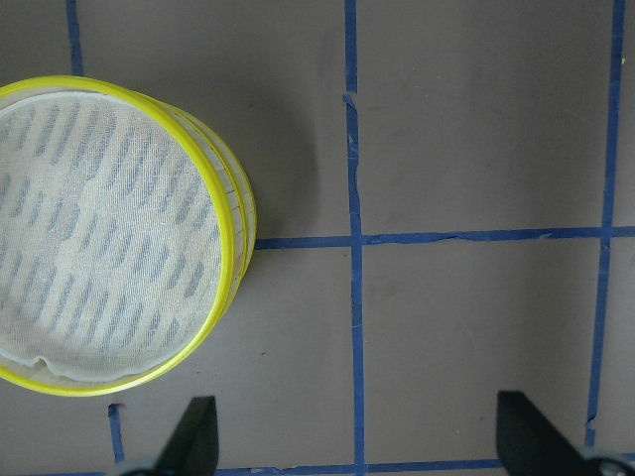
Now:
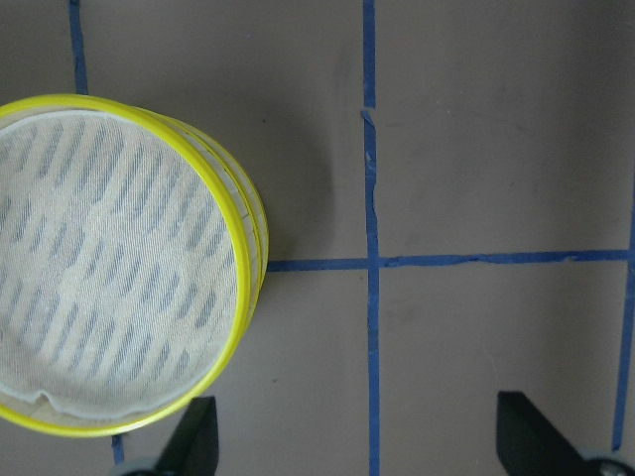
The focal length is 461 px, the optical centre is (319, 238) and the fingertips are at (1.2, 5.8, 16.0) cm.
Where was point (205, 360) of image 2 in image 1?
[193, 327]
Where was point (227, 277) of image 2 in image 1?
[214, 249]
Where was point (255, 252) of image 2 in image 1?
[240, 226]
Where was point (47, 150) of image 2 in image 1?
[44, 130]
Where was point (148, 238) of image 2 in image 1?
[139, 213]
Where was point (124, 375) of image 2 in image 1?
[117, 342]
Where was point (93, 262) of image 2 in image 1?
[88, 235]
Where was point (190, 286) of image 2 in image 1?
[179, 257]
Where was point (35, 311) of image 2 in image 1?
[33, 282]
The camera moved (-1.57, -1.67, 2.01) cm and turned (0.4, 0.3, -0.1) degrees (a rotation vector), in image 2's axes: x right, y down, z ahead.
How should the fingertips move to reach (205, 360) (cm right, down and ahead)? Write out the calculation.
Match in image 1: (193, 327)
Lens distortion: small
Corrected for the turn = (193, 327) rotated by (-0.4, -0.3, 0.1) degrees = (190, 330)
Parallax in y = 330 - 360 = -30 px
Pixels from centre = 330 - 238 = 92 px
Depth = (focal length · move down - pixels from centre · move ahead) / parallax = (461 · (-1.67) - 92 · 2.01) / (-30) = (-769.87 - 184.92) / (-30) = -954.79 / (-30) = 31.8 cm
Right of the camera = (x - centre x) · depth / focal length = (205 - 319) · 31.8 / 461 = -7.9 cm
Down from the camera = (y - centre y) · depth / focal length = (360 - 238) · 31.8 / 461 = 8.4 cm
Offset = (right, down, depth) - fingertips = (-7.9, 8.4, 31.8) - (1.2, 5.8, 16.0) = (-9.1, 2.6, 15.8) cm
Is that point where the fingertips would close? no
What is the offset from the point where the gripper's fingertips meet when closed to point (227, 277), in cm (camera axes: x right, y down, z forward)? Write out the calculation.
Match in image 1: (214, 249)
Lens distortion: small
Corrected for the turn = (214, 249) rotated by (-0.4, -0.3, 0.1) degrees = (211, 252)
Parallax in y = 252 - 277 = -25 px
Pixels from centre = 252 - 238 = 14 px
Depth = (focal length · move down - pixels from centre · move ahead) / parallax = (461 · (-1.67) - 14 · 2.01) / (-25) = (-769.87 - 28.14) / (-25) = -798.01 / (-25) = 31.9 cm
Right of the camera = (x - centre x) · depth / focal length = (227 - 319) · 31.9 / 461 = -6.4 cm
Down from the camera = (y - centre y) · depth / focal length = (277 - 238) · 31.9 / 461 = 2.7 cm
Offset = (right, down, depth) - fingertips = (-6.4, 2.7, 31.9) - (1.2, 5.8, 16.0) = (-7.6, -3.1, 15.9) cm
Is that point where the fingertips would close? no
